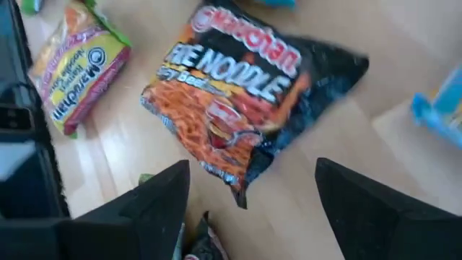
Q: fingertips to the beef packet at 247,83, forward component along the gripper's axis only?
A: 5.4 centimeters
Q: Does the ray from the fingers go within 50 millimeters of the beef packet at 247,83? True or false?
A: true
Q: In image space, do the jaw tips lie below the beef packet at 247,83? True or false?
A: true
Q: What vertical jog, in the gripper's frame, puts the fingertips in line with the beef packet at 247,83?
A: up 3.1 centimeters
